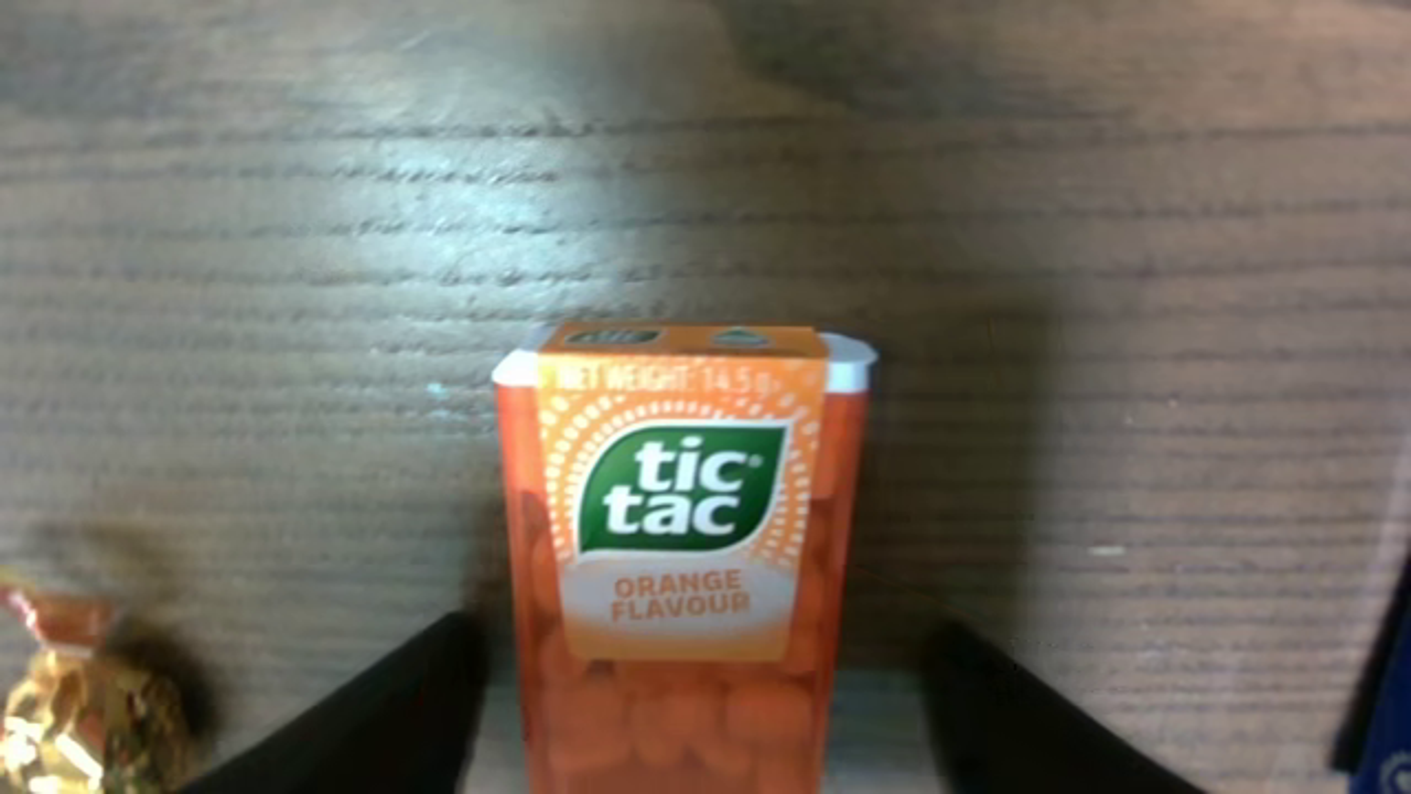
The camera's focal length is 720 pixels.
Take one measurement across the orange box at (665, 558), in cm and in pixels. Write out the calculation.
Actual span ~ 3.4 cm
Edge pixels: (512, 558), (845, 558)
Span in pixels = 845 - 512 = 333 px
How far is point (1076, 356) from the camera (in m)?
0.085
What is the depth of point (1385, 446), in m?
0.091
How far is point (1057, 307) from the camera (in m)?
0.084
